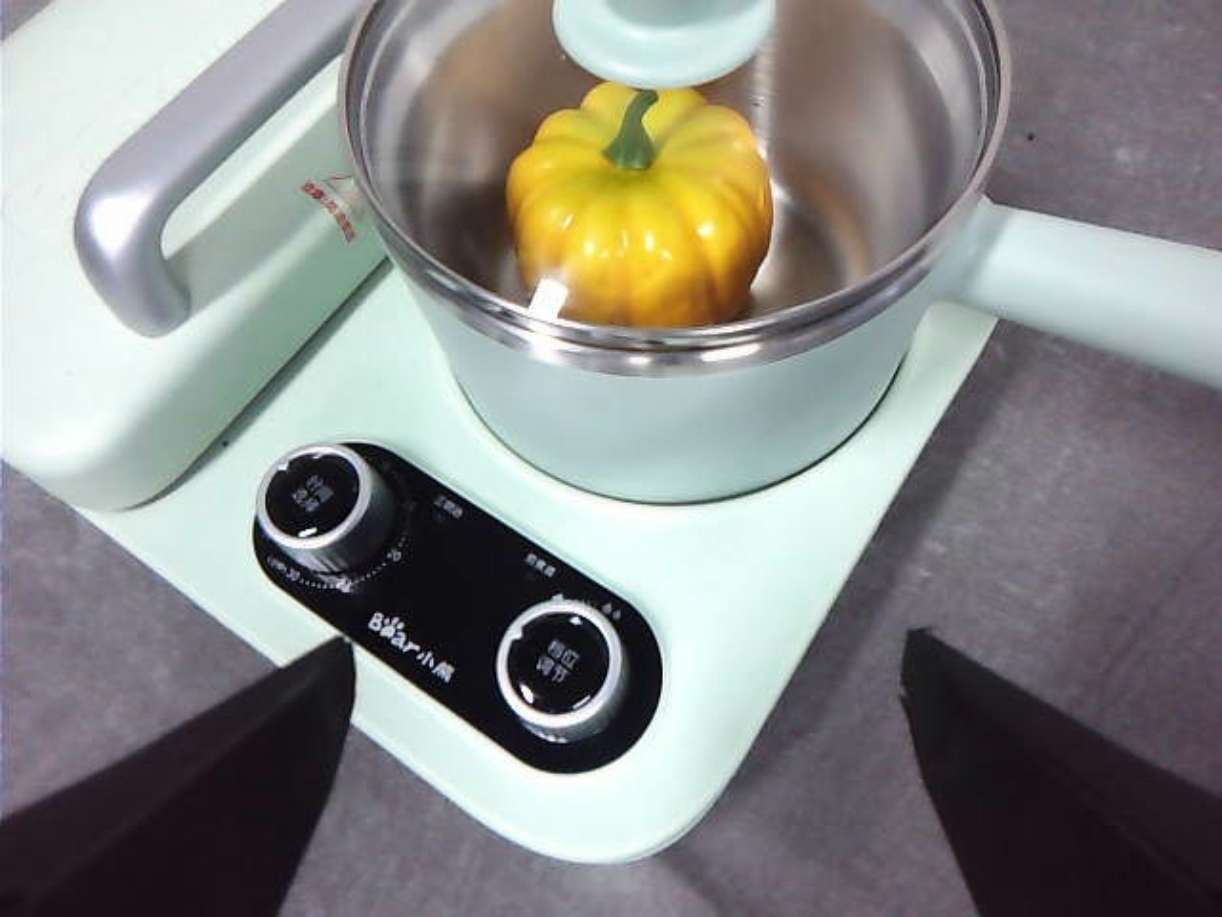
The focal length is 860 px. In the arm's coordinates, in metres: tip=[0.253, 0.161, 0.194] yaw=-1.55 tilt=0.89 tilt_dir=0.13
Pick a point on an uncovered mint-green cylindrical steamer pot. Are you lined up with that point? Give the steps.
Uncovered mint-green cylindrical steamer pot: at (871, 100)
Where the gripper would land if lowered straight down: (680, 788)
Offset right in the image ≈ 0.062 m
Offset up in the image ≈ 0.175 m
Image right, in the arm's axes = (cos(yaw), sin(yaw)) = (cos(-1.55), sin(-1.55)) = (0.021, -1.000)
Image up, in the arm's axes = (-sin(yaw), cos(yaw)) = (1.000, 0.021)
Move = offset right · image right + offset up · image up = 0.062 · (0.021, -1.000) + 0.175 · (1.000, 0.021) = (0.176, -0.058) m
Goal = tip + move = (0.253, 0.161) + (0.176, -0.058) = (0.429, 0.103) m
Distance to move = √(0.176² + (-0.058)²) = 0.185 m
Lined up (within 0.02 m)? 0.185 ≥ 0.02, so no
